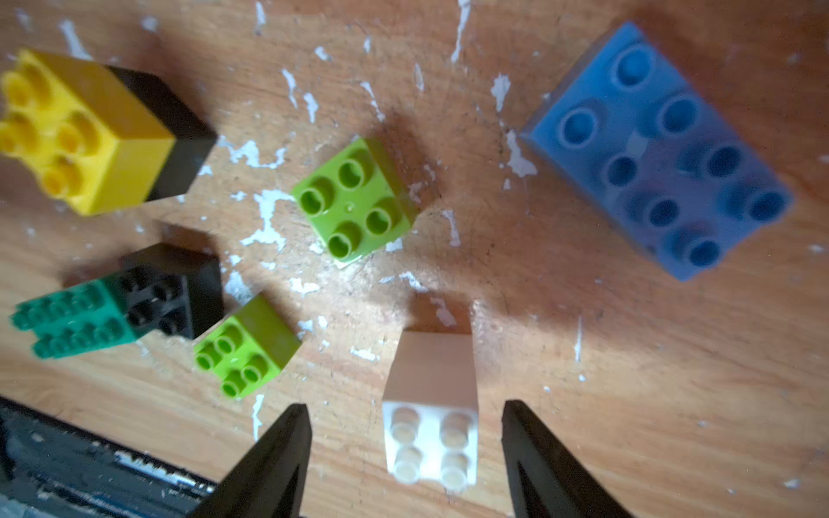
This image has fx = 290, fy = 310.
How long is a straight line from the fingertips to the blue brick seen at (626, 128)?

101 millimetres.

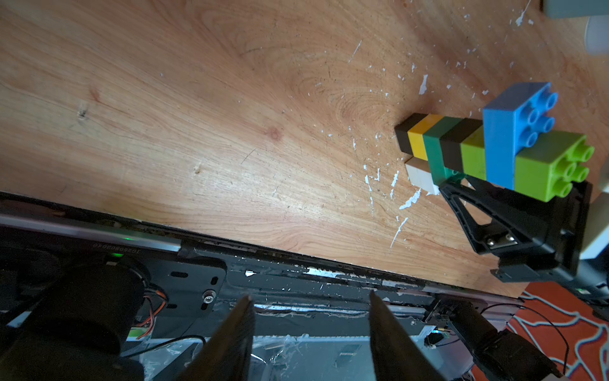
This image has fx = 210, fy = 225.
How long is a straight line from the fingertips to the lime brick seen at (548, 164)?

165 millimetres.

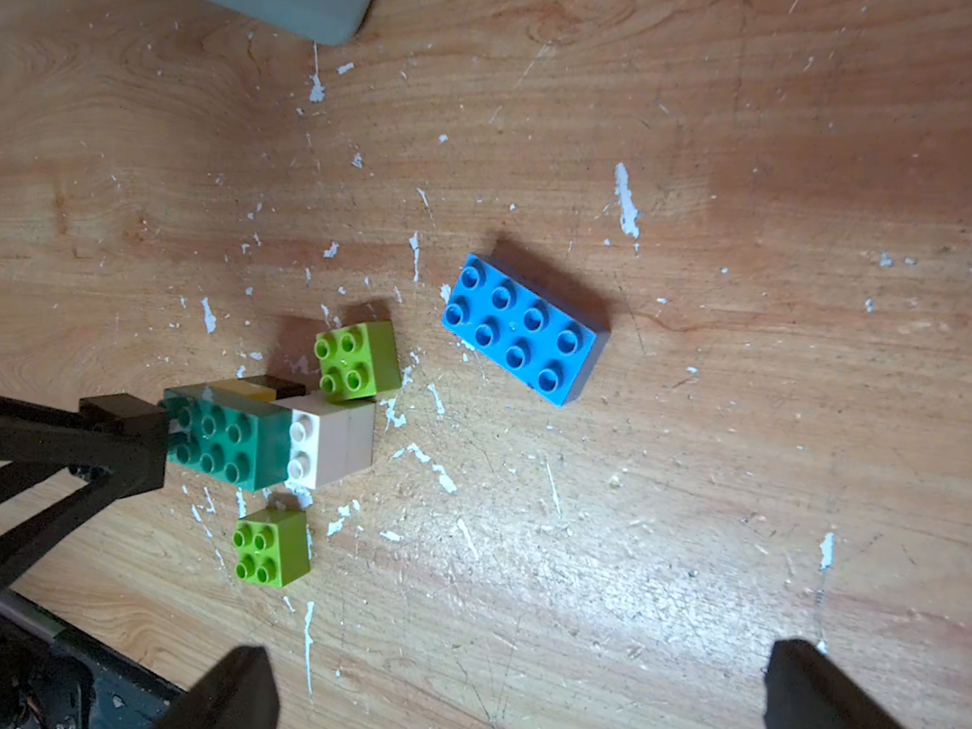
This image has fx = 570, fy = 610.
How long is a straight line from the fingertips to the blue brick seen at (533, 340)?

140 millimetres.

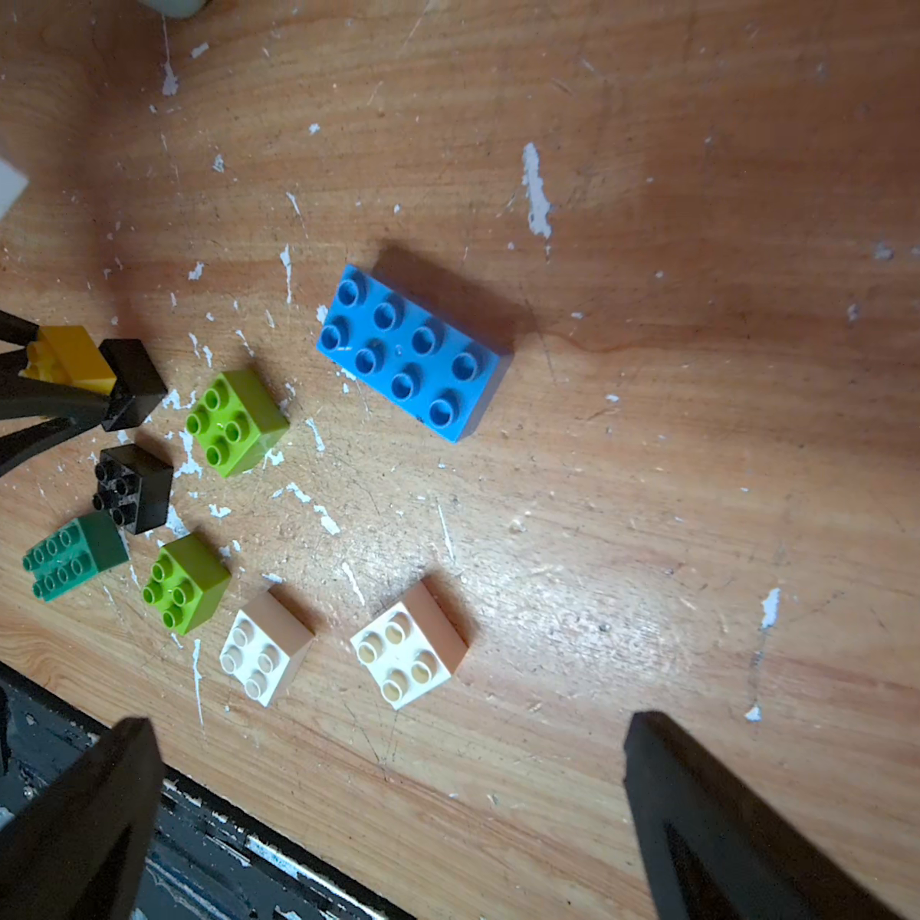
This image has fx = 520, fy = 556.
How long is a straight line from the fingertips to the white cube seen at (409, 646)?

102 millimetres.

